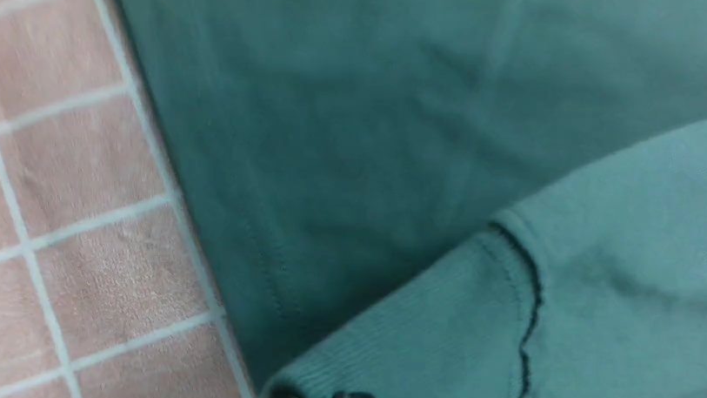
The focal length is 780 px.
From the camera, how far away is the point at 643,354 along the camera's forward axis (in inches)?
8.99

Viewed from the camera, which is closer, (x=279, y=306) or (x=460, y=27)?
(x=279, y=306)

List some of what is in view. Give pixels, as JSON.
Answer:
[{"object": "ribbed cuff", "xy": [413, 348]}]

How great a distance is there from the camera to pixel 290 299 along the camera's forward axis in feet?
0.786

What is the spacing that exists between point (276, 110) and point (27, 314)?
0.329 feet

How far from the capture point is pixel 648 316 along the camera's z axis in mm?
228

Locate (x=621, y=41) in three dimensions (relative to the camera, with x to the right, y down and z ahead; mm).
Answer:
(88, -52, 271)

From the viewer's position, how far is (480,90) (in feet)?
0.860

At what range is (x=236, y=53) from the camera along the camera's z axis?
259 millimetres

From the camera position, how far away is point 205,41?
25.9 cm

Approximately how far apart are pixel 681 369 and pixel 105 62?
20.2 cm

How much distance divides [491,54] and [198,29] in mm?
96

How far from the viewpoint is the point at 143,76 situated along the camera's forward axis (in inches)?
10.09

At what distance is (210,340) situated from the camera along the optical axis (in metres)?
0.235

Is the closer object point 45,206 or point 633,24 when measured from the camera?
point 45,206

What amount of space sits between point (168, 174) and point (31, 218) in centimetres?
4.4

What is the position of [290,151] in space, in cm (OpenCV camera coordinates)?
(-2.0, -1.5, 25.2)

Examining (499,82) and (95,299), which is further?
(499,82)
